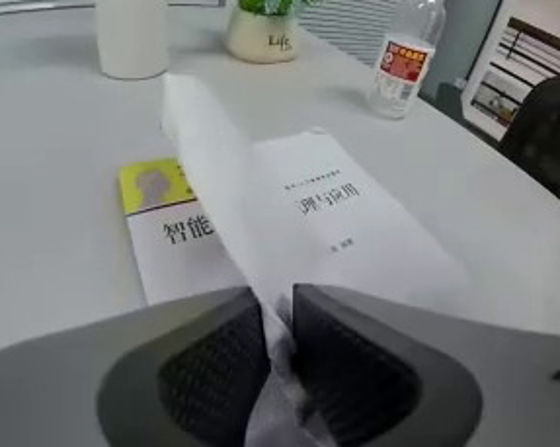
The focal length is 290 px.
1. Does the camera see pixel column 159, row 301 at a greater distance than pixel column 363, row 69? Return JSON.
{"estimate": false}
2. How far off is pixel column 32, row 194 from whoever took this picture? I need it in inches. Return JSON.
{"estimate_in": 7.3}
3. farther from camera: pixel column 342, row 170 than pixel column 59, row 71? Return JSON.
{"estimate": false}
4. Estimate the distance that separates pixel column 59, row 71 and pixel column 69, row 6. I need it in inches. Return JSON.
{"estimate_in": 18.0}
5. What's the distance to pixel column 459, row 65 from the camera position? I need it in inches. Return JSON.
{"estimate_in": 71.3}
